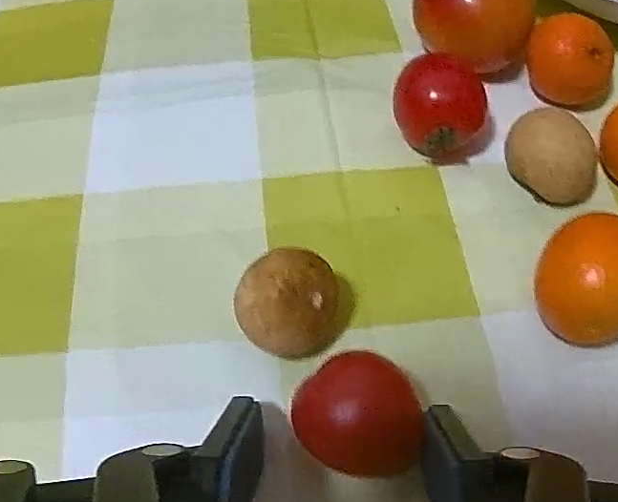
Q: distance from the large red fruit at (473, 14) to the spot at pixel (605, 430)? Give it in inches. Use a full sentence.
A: In the real scene, the large red fruit at (473, 14) and the spot at pixel (605, 430) are separated by 5.5 inches, point to point.
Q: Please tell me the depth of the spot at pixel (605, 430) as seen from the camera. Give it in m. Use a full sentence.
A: From where the picture was taken, the spot at pixel (605, 430) is about 0.169 meters away.
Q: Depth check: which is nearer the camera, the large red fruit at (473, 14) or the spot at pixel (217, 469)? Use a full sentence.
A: Of the large red fruit at (473, 14) and the spot at pixel (217, 469), the lower depth value goes to the spot at pixel (217, 469).
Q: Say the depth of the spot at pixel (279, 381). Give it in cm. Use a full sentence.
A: Seen from the camera, the spot at pixel (279, 381) lies at a depth of 17.9 centimeters.
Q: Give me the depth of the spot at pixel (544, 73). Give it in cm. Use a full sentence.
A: Seen from the camera, the spot at pixel (544, 73) lies at a depth of 23.0 centimeters.
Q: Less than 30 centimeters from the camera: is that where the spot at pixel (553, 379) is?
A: yes
